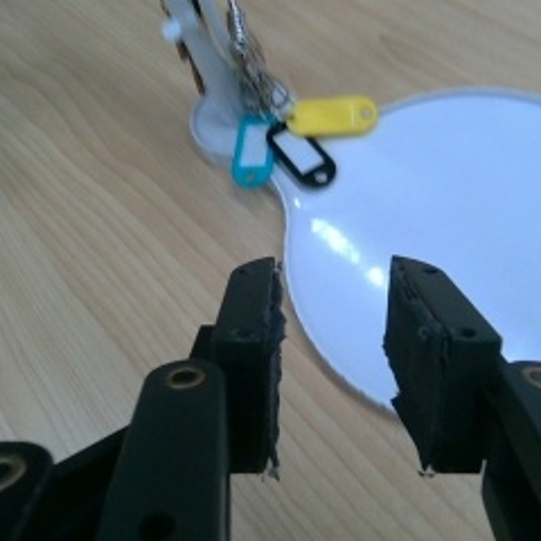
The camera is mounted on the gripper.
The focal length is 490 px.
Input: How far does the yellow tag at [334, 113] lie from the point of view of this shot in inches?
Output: 10.2 inches
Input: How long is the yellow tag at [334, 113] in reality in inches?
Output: 1.9 inches
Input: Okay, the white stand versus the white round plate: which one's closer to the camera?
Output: The white round plate
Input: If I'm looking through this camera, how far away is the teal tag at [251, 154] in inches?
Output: 10.4 inches
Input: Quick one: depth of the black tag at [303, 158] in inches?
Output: 10.0 inches
